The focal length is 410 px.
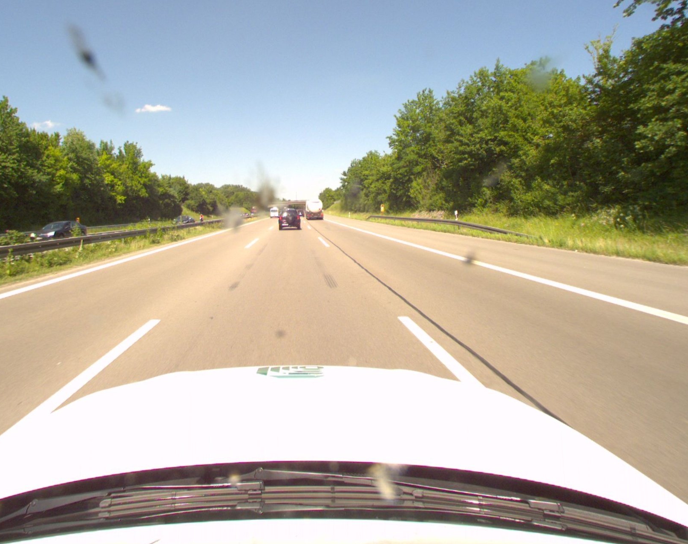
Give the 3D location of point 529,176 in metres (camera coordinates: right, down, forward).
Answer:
(10.93, -5.82, 26.20)

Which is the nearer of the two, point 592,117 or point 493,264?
point 493,264

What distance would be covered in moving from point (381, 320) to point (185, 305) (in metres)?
3.30

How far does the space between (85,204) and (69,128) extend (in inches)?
884

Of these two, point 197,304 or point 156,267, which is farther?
point 156,267

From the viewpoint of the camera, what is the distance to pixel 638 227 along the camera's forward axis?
16.8m

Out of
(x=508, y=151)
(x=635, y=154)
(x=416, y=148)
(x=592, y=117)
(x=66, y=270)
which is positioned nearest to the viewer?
(x=66, y=270)

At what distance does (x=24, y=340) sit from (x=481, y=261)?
35.4 feet

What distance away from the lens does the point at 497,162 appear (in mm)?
31559

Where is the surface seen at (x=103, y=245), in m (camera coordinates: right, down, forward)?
(-10.44, -1.04, 16.63)

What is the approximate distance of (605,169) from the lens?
2039cm

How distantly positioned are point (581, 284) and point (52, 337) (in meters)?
9.03

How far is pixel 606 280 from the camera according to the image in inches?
363

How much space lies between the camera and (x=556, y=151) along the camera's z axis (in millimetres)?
23644

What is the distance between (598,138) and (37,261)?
22212mm

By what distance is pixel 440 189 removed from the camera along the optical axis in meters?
41.6

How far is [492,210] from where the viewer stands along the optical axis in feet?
102

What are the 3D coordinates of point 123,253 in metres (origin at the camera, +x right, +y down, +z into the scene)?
(-8.79, -0.69, 15.44)

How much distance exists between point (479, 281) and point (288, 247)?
955 centimetres

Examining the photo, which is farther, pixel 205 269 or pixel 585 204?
pixel 585 204

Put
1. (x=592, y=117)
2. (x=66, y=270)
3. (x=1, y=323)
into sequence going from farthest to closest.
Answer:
(x=592, y=117), (x=66, y=270), (x=1, y=323)

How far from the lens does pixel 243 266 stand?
11.5 meters

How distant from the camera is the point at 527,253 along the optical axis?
47.4 feet
